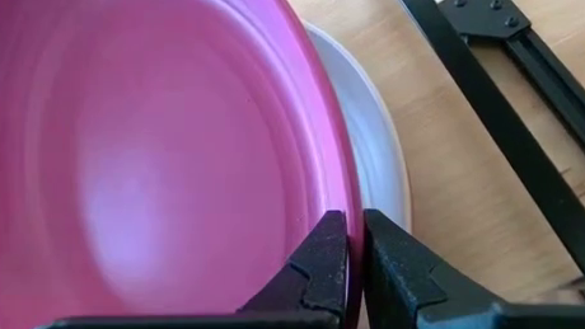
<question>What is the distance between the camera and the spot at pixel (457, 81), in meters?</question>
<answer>approx. 0.148 meters</answer>
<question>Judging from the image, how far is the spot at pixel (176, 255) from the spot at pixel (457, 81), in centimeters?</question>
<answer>approx. 12.7 centimeters</answer>
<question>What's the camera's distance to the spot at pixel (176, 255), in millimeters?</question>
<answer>approx. 166 millimeters</answer>
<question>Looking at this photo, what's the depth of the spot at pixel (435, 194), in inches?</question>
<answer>approx. 6.7 inches</answer>
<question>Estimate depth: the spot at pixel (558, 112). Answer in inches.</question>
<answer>approx. 11.3 inches</answer>
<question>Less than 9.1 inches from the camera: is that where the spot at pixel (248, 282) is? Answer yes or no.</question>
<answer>yes</answer>
